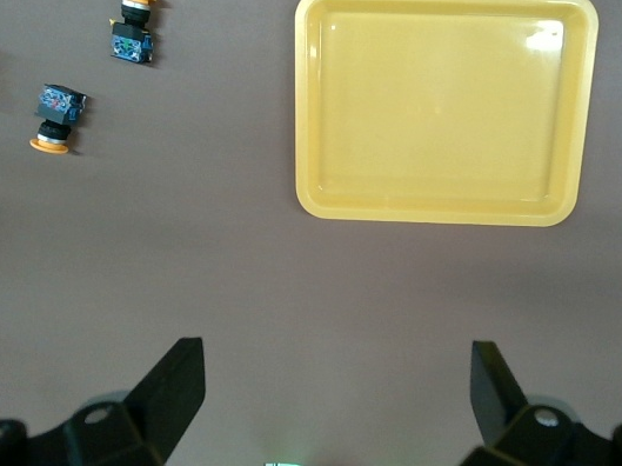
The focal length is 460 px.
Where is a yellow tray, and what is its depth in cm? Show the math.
Position in the image: (443, 98)
Edges: (296, 100), (586, 110)
Apparent size = √((586 - 296)² + (110 - 100)²) = 290 px
Actual size ≈ 33.1 cm
Distance from the camera = focal length · actual size / apparent size = 460 · 33.1 / 290 = 52.5 cm
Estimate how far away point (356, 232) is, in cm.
58.2
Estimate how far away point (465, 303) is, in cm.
59.6
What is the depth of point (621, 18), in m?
0.515
